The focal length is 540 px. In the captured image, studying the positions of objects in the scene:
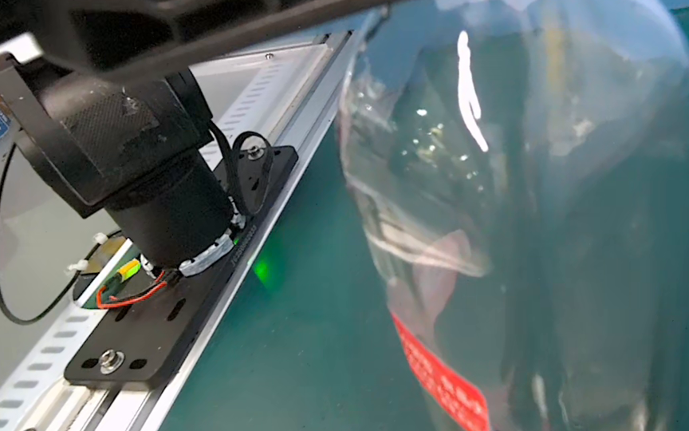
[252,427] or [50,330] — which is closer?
[252,427]

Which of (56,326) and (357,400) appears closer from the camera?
(357,400)

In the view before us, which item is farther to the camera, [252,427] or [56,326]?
[56,326]

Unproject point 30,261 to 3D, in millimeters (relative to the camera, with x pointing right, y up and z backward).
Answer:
(-240, -30, -515)

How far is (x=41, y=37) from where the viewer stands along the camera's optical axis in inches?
3.65

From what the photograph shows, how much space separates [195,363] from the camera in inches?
14.09

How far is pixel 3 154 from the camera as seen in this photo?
703mm

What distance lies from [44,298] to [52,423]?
12.8 cm

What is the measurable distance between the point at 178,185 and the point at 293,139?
0.527 feet

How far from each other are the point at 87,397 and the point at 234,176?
0.149 m

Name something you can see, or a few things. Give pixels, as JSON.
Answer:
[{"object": "bottle", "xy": [580, 219]}]

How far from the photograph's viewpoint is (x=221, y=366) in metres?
0.348

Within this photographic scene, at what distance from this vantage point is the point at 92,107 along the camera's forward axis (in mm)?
321

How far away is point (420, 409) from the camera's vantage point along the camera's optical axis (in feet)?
0.887

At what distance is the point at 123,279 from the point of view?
1.448 feet

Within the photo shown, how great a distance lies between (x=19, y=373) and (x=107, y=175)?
15.8 centimetres

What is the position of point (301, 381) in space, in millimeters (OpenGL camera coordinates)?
(-18, -83, -315)

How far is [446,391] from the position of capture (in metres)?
0.107
